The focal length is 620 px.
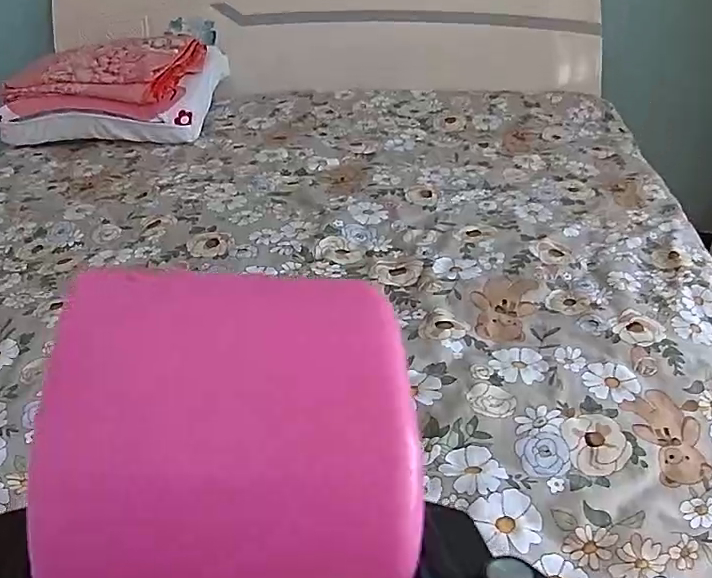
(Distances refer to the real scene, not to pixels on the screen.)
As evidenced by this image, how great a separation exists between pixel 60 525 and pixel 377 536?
0.043 m

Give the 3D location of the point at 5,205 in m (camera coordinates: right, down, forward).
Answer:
(-0.838, -0.213, 1.306)

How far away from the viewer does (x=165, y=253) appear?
106.3 cm

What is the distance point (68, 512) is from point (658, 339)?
89.1 cm

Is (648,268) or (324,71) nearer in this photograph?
(648,268)

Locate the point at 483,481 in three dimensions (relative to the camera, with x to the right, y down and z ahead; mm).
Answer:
(141, 200, 624)

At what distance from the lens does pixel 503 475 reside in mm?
630

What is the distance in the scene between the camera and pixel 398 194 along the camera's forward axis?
1.229m

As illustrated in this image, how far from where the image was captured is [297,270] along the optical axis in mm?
1005

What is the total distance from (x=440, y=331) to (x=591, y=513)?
34.6cm

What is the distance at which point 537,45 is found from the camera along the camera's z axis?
170.5cm

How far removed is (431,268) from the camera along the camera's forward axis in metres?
0.992

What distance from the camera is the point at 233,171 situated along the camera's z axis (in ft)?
4.529

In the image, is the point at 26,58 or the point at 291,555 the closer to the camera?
the point at 291,555

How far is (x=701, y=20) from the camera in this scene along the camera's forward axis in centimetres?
161.5

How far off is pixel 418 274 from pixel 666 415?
44.8 centimetres

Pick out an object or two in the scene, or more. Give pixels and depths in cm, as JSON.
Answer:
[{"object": "pink foam cylinder", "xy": [225, 456], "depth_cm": 7.8}]

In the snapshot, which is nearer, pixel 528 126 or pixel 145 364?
pixel 145 364
